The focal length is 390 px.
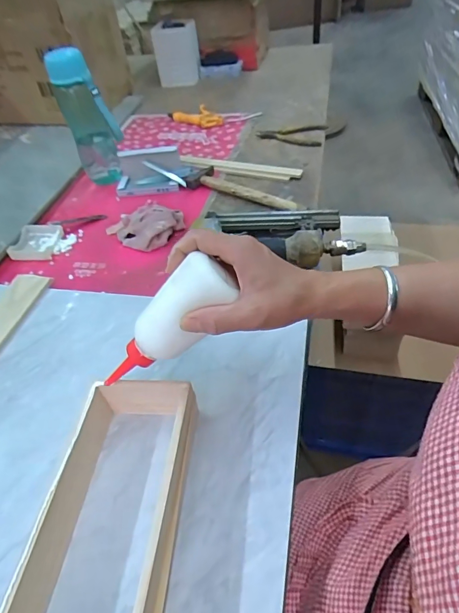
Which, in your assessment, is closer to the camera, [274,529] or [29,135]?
[274,529]

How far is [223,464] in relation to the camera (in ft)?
1.235

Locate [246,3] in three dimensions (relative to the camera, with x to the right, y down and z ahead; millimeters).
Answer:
(47, -834, 1075)

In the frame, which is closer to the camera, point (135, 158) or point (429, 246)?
point (135, 158)

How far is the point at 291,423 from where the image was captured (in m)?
0.393

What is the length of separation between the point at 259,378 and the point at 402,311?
0.172 meters

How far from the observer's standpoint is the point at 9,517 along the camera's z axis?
361 millimetres

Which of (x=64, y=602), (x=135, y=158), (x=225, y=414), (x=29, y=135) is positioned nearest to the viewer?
(x=64, y=602)

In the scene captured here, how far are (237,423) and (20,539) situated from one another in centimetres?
22.0

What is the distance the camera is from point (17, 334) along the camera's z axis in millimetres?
522

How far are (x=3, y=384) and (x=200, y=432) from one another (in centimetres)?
25.4

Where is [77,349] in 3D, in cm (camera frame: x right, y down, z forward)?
(-19.1, 5.4, 49.2)

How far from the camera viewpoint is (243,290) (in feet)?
1.078

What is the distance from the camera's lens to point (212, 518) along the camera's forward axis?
0.346 metres

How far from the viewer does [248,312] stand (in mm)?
319

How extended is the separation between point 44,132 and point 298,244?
791 millimetres

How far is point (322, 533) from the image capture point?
1.276ft

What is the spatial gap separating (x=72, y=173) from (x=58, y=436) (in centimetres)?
62.0

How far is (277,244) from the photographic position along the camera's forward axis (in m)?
0.540

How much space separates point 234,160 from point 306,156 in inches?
5.89

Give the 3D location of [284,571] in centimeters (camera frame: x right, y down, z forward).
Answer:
(4.3, 21.0, 30.9)

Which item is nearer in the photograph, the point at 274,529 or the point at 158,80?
the point at 274,529

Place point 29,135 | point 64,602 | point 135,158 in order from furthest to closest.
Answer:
1. point 29,135
2. point 135,158
3. point 64,602
